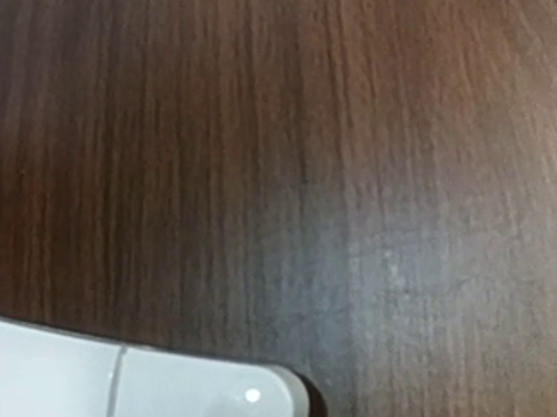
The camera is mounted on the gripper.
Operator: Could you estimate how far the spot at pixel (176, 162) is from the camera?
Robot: I'd estimate 13.9 centimeters.
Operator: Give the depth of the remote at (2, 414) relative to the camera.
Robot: Depth: 11.6 centimeters.
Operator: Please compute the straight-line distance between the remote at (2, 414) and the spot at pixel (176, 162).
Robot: roughly 7.3 centimeters
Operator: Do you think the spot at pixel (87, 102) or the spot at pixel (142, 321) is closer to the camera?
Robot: That's the spot at pixel (142, 321).
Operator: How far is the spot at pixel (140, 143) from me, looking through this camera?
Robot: 14.5 centimeters, roughly.
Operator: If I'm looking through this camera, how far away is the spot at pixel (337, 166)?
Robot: Around 12.3 centimeters.
